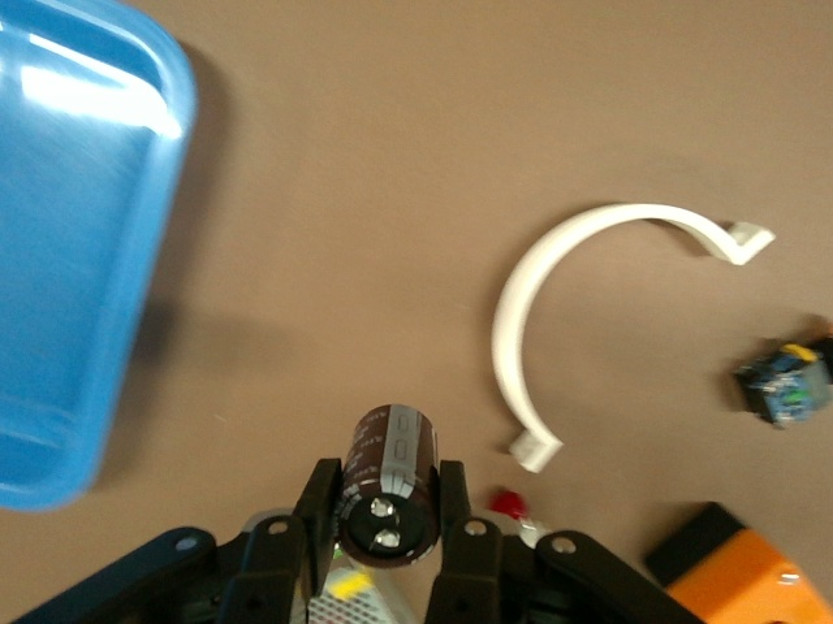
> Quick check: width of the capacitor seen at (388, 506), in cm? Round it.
about 3cm
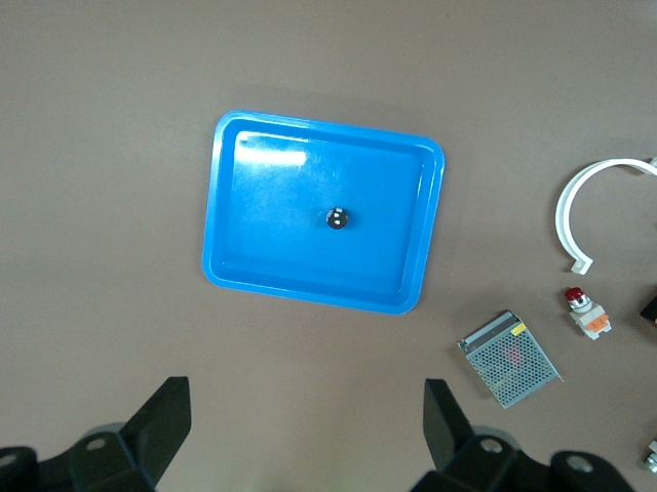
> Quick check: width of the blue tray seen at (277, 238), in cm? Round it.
about 33cm
